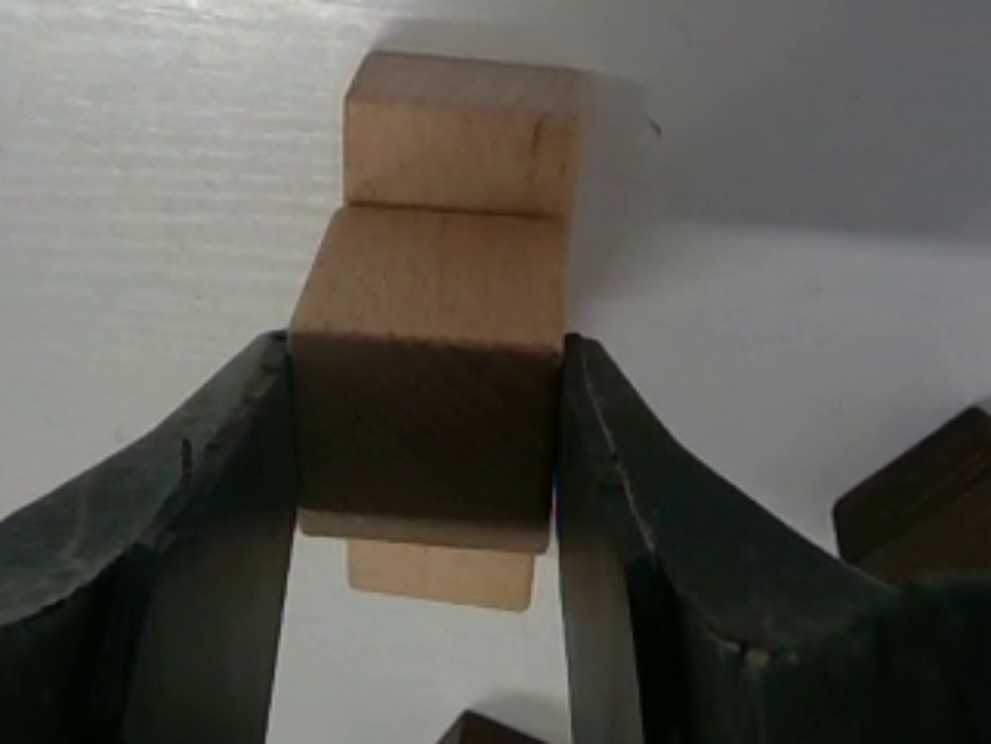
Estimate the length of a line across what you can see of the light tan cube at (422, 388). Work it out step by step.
Physical span: about 4.0 cm
Endpoints: (412, 544), (435, 215)
Span in the image = sqrt((435 - 412)^2 + (544 - 215)^2) = 330 px
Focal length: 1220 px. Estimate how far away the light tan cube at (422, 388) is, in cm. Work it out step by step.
Distance = focal length * physical span / span in the image = 1220 * 4.0 / 330 = 14.8 cm
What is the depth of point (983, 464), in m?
0.174
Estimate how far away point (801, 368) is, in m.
0.182
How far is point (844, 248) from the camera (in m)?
0.171
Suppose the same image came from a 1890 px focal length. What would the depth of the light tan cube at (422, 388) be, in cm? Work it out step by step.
Distance = focal length * physical span / span in the image = 1890 * 4.0 / 330 = 22.9 cm
